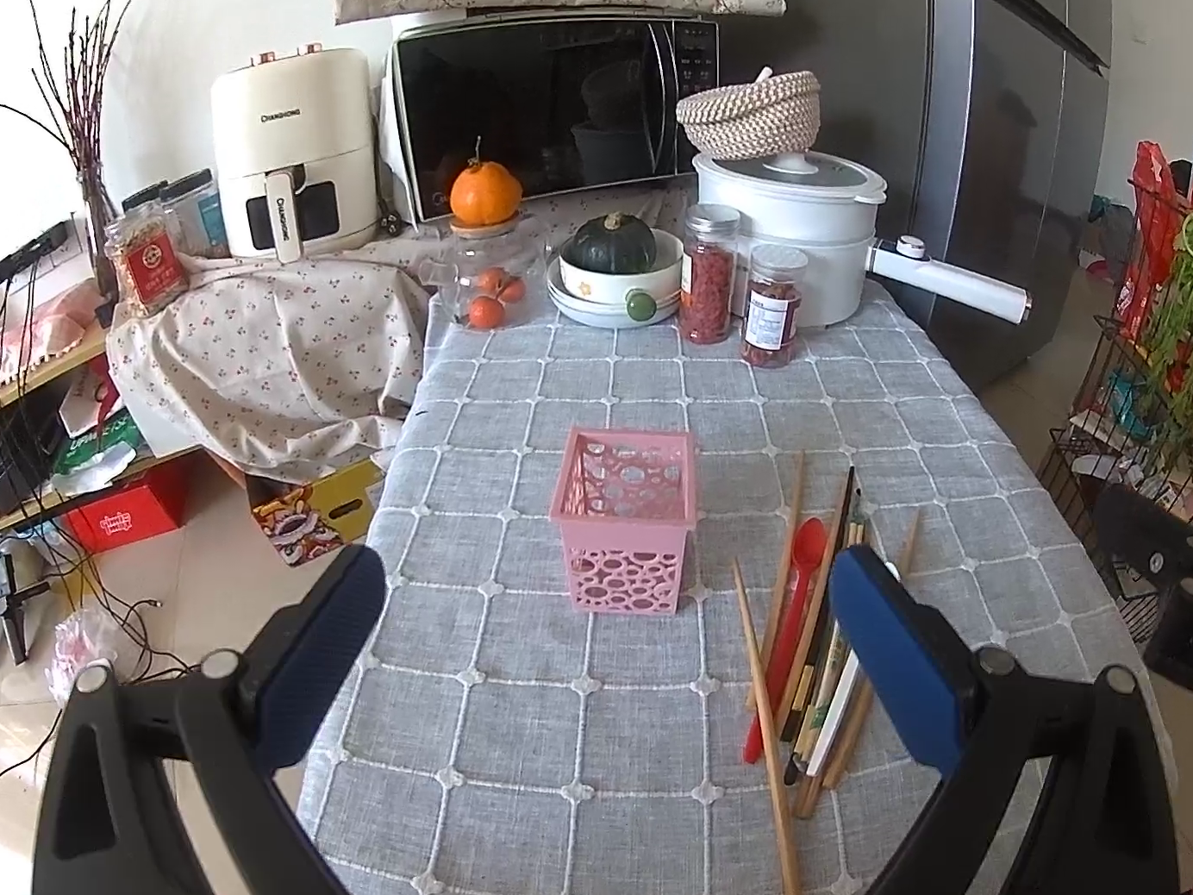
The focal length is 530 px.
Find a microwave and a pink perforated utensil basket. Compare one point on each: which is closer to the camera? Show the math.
Microwave: at (556, 109), depth ≈ 60.6 cm
Pink perforated utensil basket: at (627, 521), depth ≈ 26.6 cm
Depths: 26.6 < 60.6
Closer: pink perforated utensil basket
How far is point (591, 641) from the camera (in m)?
0.311
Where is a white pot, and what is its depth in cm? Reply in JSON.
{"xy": [790, 236], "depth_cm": 51.0}
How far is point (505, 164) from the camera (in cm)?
62.3
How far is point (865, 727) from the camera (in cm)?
24.2
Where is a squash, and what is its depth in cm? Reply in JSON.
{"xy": [610, 262], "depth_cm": 57.8}
